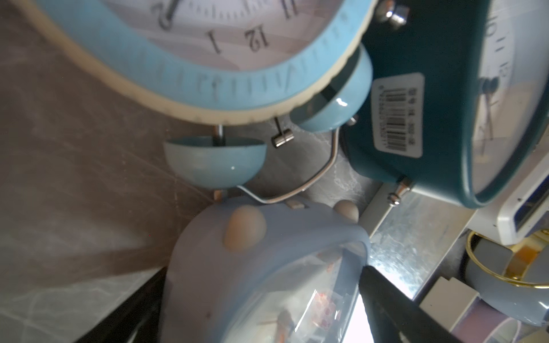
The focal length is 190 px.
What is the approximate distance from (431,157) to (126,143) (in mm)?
122

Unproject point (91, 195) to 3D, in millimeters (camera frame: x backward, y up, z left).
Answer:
(-82, -11, 76)

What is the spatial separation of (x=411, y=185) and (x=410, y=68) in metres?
0.046

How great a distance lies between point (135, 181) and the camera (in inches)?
3.39

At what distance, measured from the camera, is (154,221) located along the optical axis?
9.3 centimetres

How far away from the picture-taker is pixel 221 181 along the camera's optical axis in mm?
61

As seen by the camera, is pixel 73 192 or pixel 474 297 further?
pixel 474 297

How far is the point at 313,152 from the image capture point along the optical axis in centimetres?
11.1

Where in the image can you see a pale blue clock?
(237, 267)

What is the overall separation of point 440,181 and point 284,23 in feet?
0.256

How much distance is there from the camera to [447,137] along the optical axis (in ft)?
0.216

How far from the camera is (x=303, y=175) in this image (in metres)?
0.113

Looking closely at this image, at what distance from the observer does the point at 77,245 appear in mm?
85

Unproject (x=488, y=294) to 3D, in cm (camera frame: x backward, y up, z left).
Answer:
(-18.5, -11.4, -21.2)

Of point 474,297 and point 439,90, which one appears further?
point 474,297

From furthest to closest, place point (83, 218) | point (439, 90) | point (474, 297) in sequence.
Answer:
1. point (474, 297)
2. point (83, 218)
3. point (439, 90)

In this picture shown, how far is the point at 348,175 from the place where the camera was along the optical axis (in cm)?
12.3

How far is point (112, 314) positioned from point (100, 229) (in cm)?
3.8
